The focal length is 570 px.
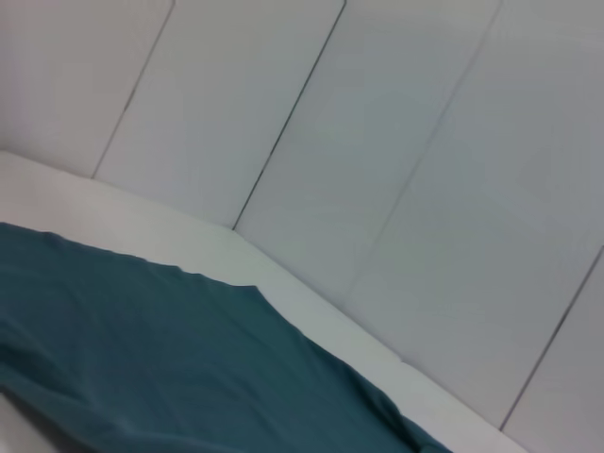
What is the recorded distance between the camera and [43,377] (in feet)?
1.366

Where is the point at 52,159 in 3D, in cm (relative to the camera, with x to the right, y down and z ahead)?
(-45.7, -13.4, 108.9)

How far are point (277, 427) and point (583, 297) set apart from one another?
0.600 meters

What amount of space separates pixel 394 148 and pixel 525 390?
53.3cm

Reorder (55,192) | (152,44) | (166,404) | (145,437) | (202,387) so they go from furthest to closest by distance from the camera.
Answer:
1. (152,44)
2. (55,192)
3. (202,387)
4. (166,404)
5. (145,437)

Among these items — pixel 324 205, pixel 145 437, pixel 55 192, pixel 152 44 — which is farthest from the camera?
pixel 324 205

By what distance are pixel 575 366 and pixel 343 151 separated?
64.0 centimetres

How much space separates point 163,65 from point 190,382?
31.56 inches

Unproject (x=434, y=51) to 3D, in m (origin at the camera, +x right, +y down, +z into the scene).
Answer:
(0.287, -0.370, 1.197)

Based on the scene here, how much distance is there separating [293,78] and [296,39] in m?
0.090

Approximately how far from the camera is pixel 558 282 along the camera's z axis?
36.56 inches

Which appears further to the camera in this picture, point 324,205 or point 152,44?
point 324,205

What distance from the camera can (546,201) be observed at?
38.45 inches

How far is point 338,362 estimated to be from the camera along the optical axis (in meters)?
0.754

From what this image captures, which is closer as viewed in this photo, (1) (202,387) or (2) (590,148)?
(1) (202,387)

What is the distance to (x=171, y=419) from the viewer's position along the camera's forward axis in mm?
445

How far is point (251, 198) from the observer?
1.430 meters

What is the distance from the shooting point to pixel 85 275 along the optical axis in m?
0.644

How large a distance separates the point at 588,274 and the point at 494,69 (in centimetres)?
43.3

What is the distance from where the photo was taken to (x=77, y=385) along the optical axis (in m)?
0.428

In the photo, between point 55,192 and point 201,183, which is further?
point 201,183

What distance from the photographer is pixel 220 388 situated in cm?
53.9

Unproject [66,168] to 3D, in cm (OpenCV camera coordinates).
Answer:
(-44.0, -11.9, 111.2)
